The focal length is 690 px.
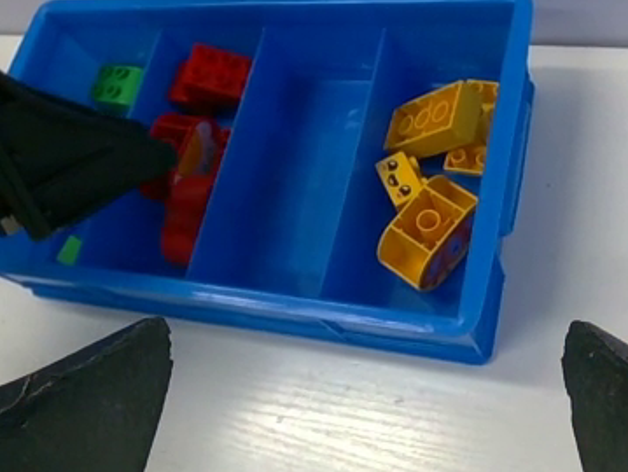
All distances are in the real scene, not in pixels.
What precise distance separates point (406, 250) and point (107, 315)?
22.7cm

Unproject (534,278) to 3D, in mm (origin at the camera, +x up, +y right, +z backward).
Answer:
(-25, 129, -390)

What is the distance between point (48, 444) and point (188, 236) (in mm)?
341

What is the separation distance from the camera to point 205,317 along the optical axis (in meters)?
0.449

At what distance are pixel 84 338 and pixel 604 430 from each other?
43.2cm

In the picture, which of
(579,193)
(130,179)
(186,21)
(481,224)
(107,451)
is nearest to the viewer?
(107,451)

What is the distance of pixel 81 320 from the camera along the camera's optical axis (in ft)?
1.633

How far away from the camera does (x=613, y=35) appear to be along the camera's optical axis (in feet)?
1.395

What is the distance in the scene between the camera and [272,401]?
1.385ft

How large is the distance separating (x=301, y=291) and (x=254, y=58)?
0.151m

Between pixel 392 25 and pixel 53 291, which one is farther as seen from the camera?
pixel 53 291

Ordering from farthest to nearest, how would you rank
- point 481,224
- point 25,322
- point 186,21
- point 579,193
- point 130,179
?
point 25,322 > point 186,21 > point 579,193 > point 130,179 > point 481,224

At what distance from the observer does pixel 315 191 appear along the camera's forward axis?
463 mm

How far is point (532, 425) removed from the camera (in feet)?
1.181

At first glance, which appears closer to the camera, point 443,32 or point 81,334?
point 443,32

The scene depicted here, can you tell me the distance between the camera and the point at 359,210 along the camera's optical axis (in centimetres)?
40.0

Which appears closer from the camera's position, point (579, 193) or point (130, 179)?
point (130, 179)

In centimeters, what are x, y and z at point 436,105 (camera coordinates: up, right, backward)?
(7.8, 7.3, -40.7)

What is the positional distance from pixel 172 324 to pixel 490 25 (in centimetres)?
27.8

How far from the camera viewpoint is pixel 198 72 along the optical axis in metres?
0.475

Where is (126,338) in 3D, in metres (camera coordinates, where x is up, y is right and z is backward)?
(-0.020, -0.035, -0.134)

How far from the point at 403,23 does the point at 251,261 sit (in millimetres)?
176

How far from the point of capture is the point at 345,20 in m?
0.422
